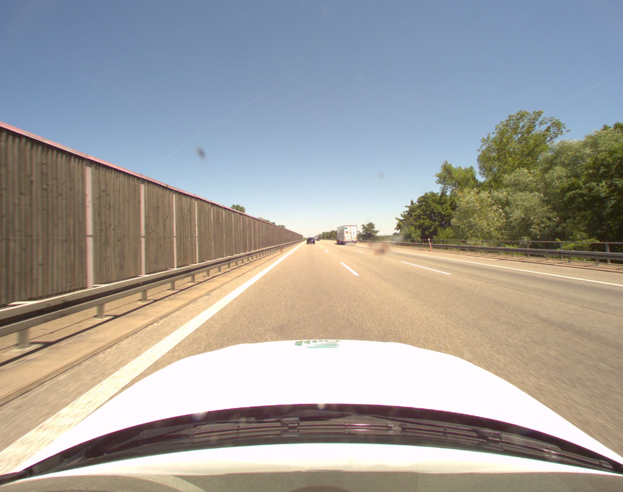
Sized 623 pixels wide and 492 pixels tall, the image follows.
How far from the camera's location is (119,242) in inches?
289

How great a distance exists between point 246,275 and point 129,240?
15.1 feet

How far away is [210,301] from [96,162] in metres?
4.21

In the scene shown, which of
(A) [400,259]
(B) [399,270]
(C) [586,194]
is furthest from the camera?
(C) [586,194]

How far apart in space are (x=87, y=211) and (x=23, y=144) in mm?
1768

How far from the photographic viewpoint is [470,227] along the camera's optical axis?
2840cm

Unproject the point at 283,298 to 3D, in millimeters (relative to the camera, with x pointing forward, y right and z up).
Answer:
(7081, -707, -1311)

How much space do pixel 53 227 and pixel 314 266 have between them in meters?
10.9

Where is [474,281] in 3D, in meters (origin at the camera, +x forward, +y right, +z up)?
(9.18, 5.36, -1.16)

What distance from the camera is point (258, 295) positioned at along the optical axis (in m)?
7.50

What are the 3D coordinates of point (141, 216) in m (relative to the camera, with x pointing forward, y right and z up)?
(8.31, -5.06, 0.86)

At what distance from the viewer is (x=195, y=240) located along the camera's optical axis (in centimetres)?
1220

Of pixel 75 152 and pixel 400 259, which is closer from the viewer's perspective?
pixel 75 152

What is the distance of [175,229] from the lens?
1042 cm

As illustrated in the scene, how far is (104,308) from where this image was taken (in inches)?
205

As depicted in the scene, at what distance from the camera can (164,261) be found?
9.60 m

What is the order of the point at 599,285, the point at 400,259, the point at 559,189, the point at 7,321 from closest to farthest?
1. the point at 7,321
2. the point at 599,285
3. the point at 400,259
4. the point at 559,189

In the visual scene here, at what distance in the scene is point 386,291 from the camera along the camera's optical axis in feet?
25.5

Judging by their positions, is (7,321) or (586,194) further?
(586,194)

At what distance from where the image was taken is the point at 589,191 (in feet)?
62.7

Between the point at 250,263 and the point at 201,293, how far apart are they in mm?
8712

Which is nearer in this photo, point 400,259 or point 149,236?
point 149,236

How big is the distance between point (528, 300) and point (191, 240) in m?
11.5
